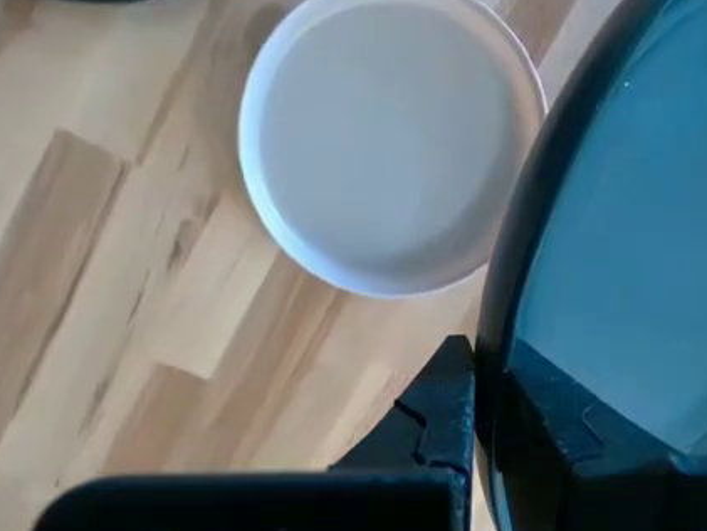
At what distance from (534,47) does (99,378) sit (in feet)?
1.11

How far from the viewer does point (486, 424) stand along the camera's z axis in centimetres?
9.2

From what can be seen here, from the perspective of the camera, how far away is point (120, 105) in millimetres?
313

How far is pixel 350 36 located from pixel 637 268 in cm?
24.3

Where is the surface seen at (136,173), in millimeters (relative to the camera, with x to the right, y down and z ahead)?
(-119, -51, 323)

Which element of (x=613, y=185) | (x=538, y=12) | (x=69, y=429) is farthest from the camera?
(x=69, y=429)

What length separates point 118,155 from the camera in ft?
1.05

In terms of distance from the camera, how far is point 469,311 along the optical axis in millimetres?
373

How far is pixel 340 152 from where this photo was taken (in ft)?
1.09

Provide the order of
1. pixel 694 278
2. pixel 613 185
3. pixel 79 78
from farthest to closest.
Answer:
pixel 79 78, pixel 694 278, pixel 613 185

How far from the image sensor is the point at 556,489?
0.205 ft

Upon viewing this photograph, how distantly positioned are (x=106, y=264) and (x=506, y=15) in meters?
0.28

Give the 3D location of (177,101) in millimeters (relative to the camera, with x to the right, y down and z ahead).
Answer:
(-96, -91, 316)

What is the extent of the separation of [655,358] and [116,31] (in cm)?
30.3

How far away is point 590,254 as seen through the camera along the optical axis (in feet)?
0.39

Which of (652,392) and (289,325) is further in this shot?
(289,325)

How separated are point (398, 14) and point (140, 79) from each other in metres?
0.15

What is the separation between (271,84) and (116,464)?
0.25 m

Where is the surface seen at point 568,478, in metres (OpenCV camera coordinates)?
(0.024, 0.024, 0.058)

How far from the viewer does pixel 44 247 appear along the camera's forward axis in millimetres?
326

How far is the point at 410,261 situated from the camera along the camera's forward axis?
35.5 cm

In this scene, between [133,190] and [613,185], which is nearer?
[613,185]

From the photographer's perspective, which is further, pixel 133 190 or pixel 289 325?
pixel 289 325
